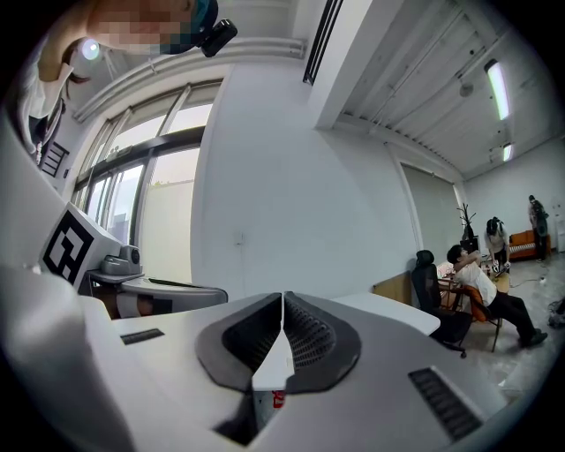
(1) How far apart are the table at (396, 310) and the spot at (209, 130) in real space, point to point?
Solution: 75.9 in
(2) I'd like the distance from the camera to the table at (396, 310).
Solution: 17.5 in
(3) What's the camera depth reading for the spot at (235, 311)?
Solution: 2.7 in
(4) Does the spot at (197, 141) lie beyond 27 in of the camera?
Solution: yes
